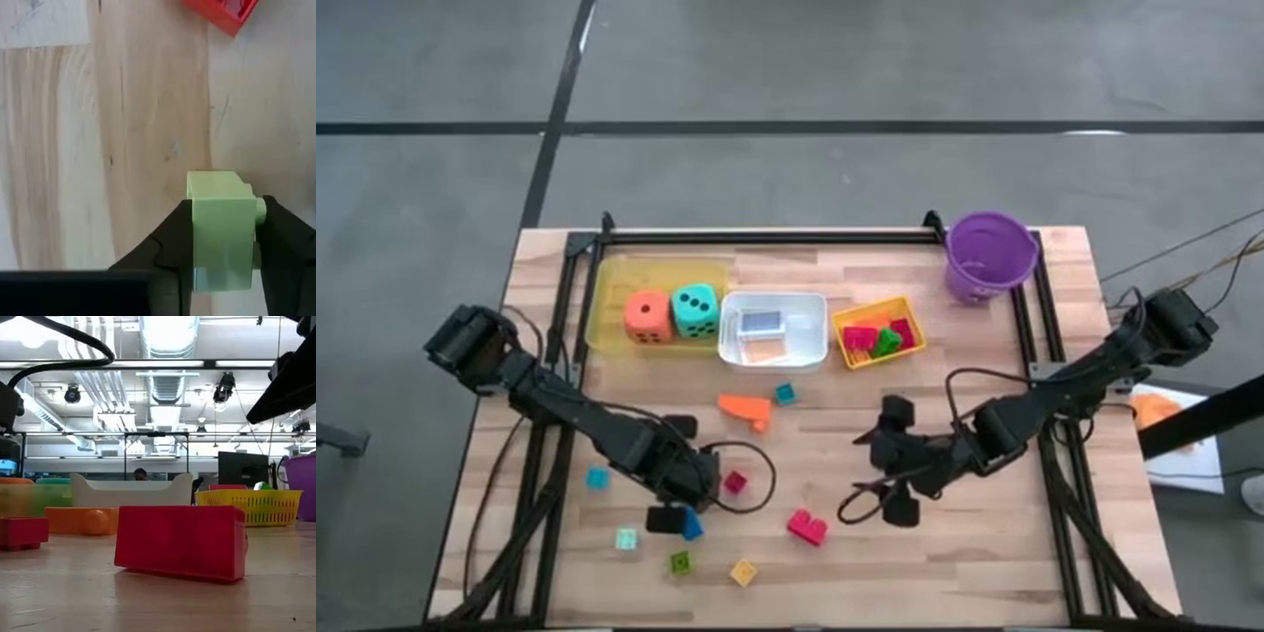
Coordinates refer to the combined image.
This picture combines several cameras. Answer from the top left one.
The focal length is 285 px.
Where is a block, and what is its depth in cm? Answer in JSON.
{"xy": [220, 230], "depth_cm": 8.7}
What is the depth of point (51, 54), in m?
0.105
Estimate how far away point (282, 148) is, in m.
0.112
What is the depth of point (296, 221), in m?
0.081
